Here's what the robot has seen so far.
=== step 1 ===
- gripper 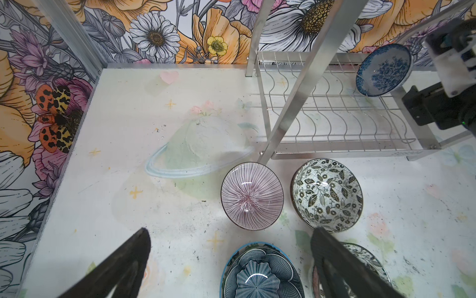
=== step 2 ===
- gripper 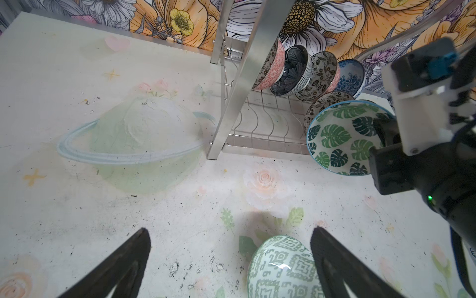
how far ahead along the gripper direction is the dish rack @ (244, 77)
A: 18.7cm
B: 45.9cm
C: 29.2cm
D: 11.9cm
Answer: D
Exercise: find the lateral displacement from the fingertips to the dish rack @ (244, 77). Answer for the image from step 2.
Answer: right 1.5cm
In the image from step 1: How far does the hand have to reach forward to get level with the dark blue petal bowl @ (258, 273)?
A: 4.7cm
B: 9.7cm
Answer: B
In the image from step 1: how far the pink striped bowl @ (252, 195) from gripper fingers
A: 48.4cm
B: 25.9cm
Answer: B
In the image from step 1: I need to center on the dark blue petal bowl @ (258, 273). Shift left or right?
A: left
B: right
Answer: B
